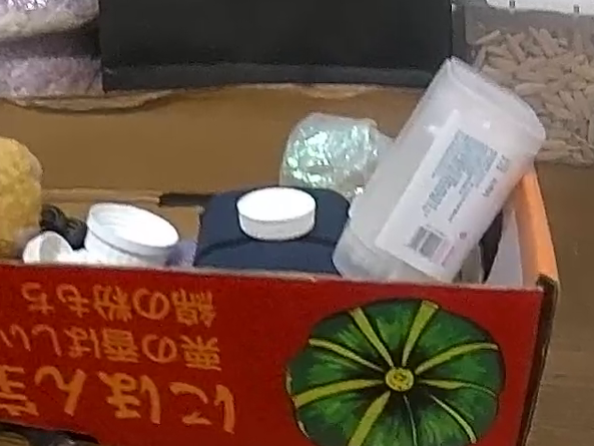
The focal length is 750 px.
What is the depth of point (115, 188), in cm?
44.6
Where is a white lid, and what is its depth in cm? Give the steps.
Position in the image: (267, 213)
Edges: (237, 213), (315, 213)
Size in the image = 315 − 237 = 78 px
Real size ≈ 3.0 cm
Distance = focal length × real size / size in the image = 750 × 3.0 / 78 = 28.8 cm
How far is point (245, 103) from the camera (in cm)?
39.8
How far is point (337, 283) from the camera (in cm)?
18.7
